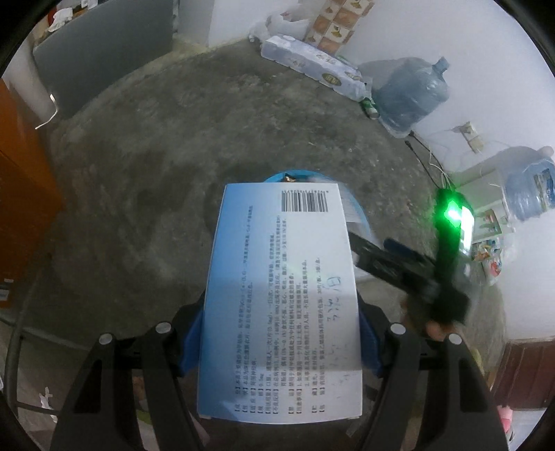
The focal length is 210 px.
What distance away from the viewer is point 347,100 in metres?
0.775

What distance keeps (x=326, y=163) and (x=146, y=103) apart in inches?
25.39

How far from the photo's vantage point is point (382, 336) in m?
0.070

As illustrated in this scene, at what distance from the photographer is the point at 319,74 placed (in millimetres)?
710

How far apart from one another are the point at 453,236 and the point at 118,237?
621 millimetres

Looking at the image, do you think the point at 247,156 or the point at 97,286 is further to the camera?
the point at 247,156

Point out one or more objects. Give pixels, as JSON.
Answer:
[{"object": "blue-and-white carton", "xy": [281, 301]}]

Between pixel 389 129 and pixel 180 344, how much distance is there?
3.488 feet

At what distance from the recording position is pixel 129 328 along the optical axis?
39.2 centimetres

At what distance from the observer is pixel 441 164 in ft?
2.996

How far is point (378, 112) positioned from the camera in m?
0.784

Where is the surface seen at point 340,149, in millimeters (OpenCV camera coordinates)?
(219, -295, 685)

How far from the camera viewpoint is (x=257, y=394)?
0.223 feet

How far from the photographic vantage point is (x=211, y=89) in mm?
594

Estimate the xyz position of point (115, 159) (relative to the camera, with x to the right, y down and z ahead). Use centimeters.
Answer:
(-46.9, -21.7, 45.8)

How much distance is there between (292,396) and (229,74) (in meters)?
0.897

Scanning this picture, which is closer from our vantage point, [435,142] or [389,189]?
[389,189]

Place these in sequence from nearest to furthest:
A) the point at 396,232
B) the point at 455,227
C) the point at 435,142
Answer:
the point at 455,227, the point at 396,232, the point at 435,142
